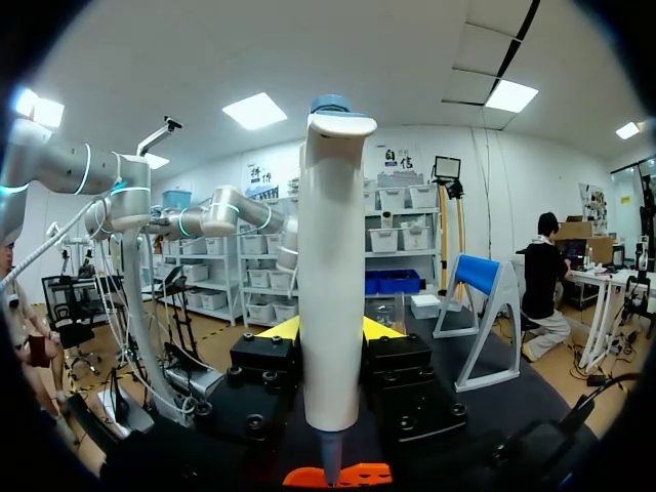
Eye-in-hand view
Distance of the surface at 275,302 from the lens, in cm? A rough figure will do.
255 centimetres
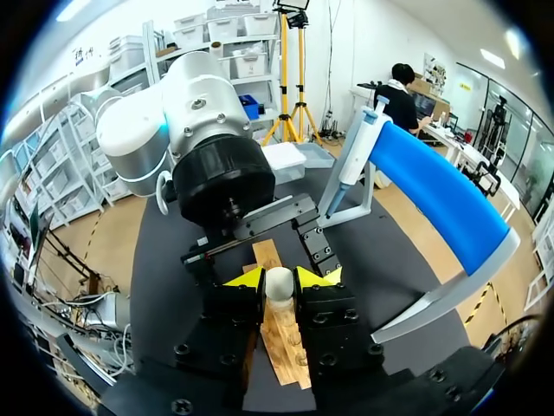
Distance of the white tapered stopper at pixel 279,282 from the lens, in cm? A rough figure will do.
11 centimetres
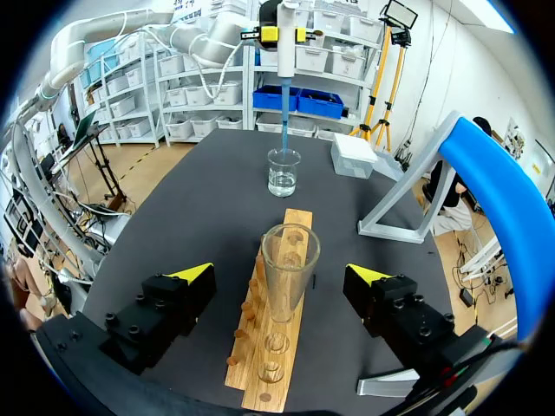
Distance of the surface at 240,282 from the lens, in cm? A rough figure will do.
25 centimetres
